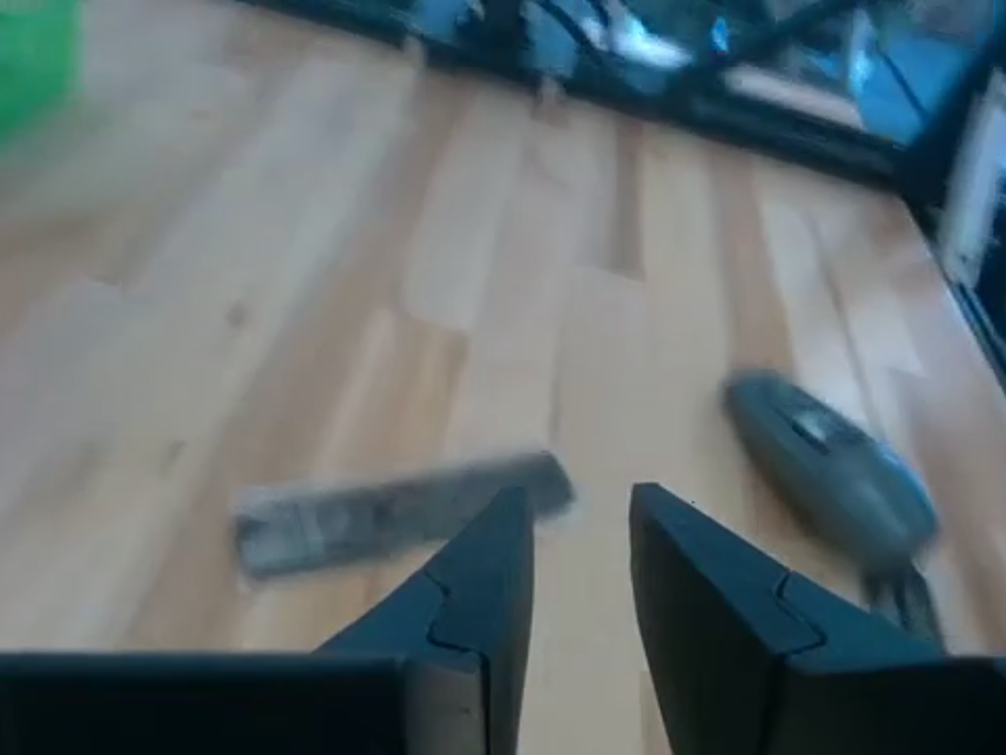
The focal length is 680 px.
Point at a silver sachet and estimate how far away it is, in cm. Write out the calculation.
Location: (399, 510)
Edge pixels: (233, 540), (567, 477)
Size in pixels = sqrt((567 - 233)**2 + (540 - 477)**2) = 340 px
Physical size ~ 12.9 cm
Depth = focal length * physical size / size in pixels = 680 * 12.9 / 340 = 25.8 cm
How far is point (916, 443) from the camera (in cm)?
35.5
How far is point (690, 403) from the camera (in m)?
0.334
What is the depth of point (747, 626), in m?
0.063
